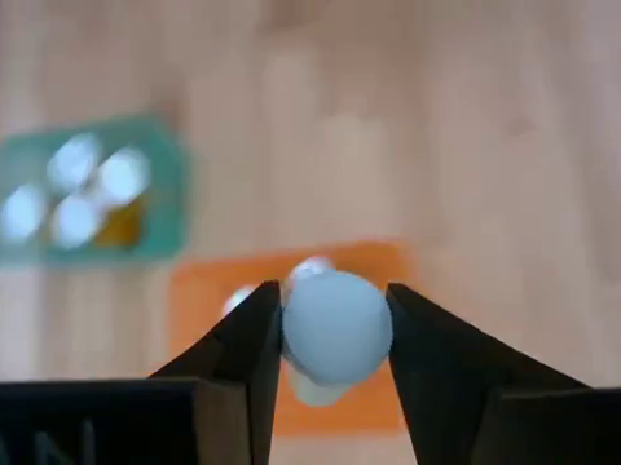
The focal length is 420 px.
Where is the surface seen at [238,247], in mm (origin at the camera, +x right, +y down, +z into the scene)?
(-67, 14, 387)

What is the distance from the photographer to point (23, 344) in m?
0.431

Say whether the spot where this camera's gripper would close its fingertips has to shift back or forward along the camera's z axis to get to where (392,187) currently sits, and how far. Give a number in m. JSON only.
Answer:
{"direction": "forward", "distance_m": 0.251}

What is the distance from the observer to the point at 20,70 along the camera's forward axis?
509mm

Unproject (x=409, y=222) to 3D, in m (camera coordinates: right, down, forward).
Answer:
(0.082, -0.008, 0.351)

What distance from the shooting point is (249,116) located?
410 mm

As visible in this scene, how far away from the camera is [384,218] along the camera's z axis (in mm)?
357

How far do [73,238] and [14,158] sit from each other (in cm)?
12.8

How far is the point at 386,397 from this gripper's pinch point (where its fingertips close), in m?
0.252

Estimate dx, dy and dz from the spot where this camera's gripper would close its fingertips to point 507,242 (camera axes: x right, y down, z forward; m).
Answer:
(0.146, -0.013, 0.220)

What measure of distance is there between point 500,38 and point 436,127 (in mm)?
93

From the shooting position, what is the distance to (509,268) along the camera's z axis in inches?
12.82

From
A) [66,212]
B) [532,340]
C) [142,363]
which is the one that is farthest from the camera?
[142,363]

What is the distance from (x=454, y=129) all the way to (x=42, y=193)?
38.6 centimetres

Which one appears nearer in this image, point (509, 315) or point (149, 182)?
point (509, 315)

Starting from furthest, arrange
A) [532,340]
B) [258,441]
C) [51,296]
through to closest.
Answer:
1. [51,296]
2. [532,340]
3. [258,441]

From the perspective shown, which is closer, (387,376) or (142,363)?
(387,376)

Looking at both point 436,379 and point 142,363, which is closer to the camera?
point 436,379

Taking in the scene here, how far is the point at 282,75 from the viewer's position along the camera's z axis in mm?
409

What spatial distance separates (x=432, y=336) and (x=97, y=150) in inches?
14.76

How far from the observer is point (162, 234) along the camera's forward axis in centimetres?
38.2

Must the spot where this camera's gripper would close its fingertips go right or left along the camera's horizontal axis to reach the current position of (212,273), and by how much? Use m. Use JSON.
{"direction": "left", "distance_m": 0.090}

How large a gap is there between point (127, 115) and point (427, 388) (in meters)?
0.459

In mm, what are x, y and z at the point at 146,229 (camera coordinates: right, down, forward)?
(-147, -3, 371)

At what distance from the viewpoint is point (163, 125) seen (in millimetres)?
435

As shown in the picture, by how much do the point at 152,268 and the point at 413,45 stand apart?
32.2 cm

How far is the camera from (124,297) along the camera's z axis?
16.11 inches
